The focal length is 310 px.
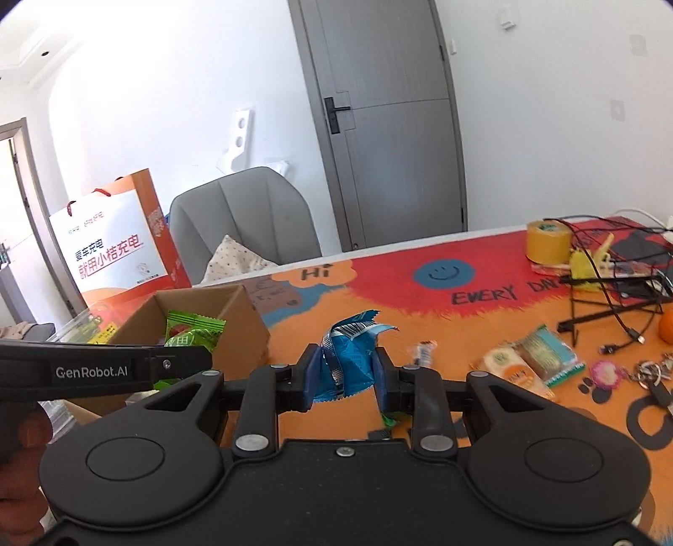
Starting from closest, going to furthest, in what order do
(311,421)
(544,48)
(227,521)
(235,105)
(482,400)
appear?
(227,521)
(482,400)
(311,421)
(544,48)
(235,105)

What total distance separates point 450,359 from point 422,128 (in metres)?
1.786

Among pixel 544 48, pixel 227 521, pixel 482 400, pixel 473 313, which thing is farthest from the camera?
pixel 544 48

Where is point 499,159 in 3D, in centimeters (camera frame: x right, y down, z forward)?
(73.8, -56.3, 129.9)

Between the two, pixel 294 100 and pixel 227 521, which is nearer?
pixel 227 521

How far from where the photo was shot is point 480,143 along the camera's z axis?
4.865 ft

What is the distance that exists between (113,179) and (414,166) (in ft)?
7.133

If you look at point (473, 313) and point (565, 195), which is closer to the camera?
point (473, 313)

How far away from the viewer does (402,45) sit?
1489 mm

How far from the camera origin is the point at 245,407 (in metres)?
0.071

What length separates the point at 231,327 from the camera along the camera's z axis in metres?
0.288

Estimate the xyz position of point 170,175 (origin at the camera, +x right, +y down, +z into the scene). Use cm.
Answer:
(-119.3, -69.8, 183.1)

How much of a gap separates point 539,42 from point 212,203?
1234mm

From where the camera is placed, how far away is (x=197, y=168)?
1827 mm

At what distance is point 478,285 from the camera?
16.64 inches

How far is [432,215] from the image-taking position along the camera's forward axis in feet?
6.643

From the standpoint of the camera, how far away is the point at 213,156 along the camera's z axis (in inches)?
70.75

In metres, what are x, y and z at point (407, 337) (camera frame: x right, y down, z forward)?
(0.074, 0.071, 0.364)

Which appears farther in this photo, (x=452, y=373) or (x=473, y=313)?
(x=473, y=313)

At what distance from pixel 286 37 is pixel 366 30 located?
0.479 meters

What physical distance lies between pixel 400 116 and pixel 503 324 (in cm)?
172.3

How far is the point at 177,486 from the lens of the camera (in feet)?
0.129

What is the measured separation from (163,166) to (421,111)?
1.734 m
